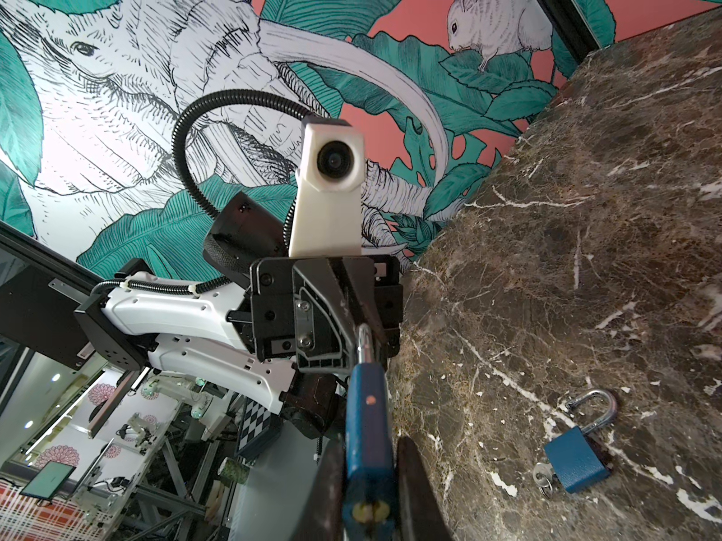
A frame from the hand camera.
What's nearer the camera in this picture, the table at column 639, row 235 or the blue padlock at column 366, row 435?
=> The blue padlock.
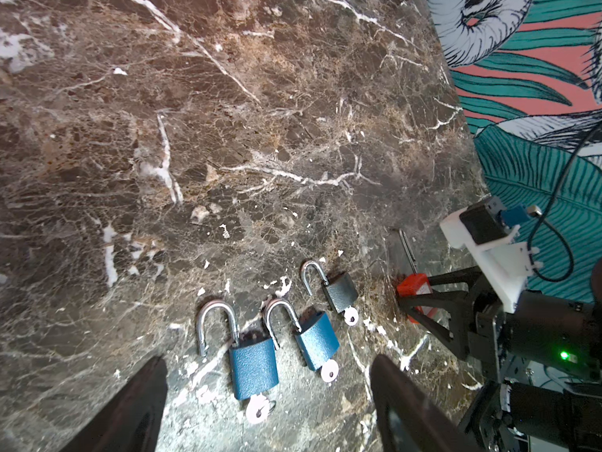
What's nearer the camera in this picture, the larger blue padlock at column 253, row 370 or the red padlock at column 415, row 287?
=> The larger blue padlock.
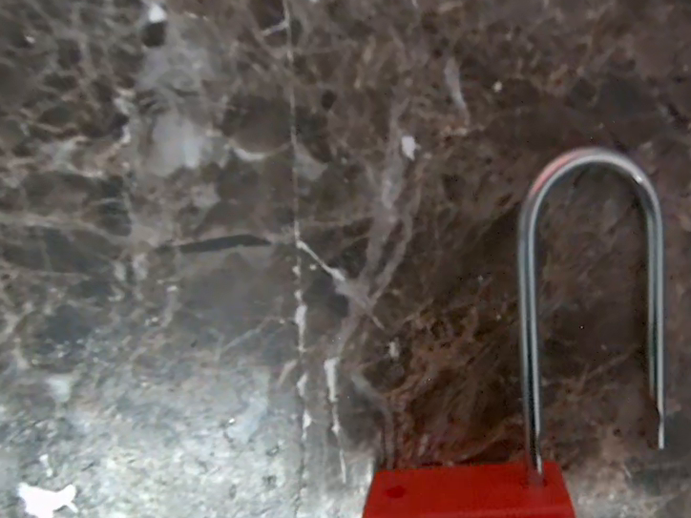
What's nearer the camera in this picture, point column 5, row 339 or point column 592, row 232?
=> Point column 592, row 232.
